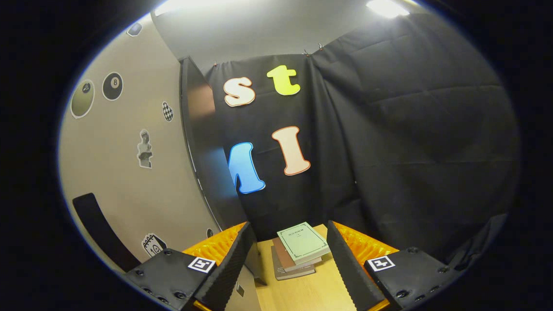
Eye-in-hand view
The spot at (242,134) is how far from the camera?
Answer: Approx. 85.3 cm.
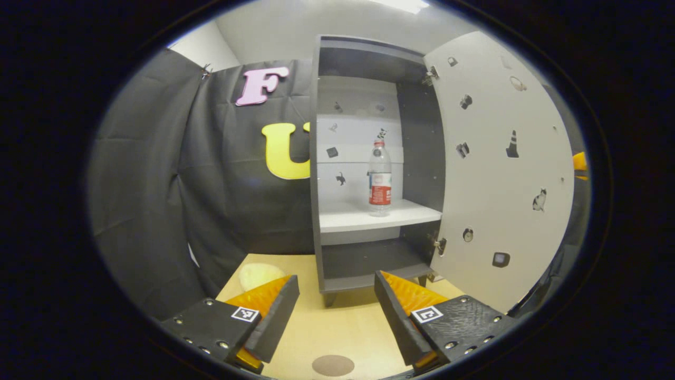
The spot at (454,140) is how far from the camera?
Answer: Approx. 35.9 cm.
